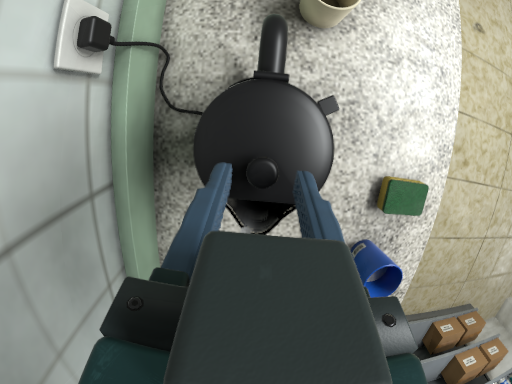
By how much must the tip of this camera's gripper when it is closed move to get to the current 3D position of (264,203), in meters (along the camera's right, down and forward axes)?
(0.004, 0.022, 0.103)

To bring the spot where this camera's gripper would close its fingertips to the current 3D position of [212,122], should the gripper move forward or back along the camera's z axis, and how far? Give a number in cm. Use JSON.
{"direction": "forward", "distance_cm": 2.1}

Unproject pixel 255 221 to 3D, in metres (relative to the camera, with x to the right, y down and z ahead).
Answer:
(0.000, 0.028, 0.238)

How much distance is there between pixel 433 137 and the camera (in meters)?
0.398

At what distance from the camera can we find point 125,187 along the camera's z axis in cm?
33.4

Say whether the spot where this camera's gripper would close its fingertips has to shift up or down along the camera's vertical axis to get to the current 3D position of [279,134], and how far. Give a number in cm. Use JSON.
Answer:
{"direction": "up", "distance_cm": 3.5}

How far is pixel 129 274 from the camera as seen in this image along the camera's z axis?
1.260ft

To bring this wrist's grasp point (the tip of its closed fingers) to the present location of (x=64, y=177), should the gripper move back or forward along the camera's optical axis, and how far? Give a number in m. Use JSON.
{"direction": "forward", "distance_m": 0.057}

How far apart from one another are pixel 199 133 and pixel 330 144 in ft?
0.350

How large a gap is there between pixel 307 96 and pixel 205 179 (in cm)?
10.7

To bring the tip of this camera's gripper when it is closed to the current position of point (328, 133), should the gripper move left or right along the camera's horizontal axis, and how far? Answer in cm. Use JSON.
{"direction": "right", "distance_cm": 5.4}

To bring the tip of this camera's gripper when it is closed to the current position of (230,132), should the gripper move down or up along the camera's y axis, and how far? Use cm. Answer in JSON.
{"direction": "up", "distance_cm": 3.7}

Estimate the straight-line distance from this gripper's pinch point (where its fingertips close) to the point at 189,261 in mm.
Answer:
96

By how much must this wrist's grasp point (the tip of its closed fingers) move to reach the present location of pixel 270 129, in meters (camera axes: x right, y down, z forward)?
(0.006, -0.039, 0.019)

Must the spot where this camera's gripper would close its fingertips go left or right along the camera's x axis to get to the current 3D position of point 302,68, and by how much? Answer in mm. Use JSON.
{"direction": "right", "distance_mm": 72}

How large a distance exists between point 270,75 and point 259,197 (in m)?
0.100

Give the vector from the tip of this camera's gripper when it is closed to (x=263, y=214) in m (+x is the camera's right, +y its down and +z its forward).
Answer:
(0.002, 0.032, 0.076)

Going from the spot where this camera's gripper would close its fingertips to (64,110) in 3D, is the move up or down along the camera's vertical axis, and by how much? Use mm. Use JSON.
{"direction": "up", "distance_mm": 80}

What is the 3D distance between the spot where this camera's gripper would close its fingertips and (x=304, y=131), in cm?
5.4

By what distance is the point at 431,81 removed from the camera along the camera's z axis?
0.364 meters
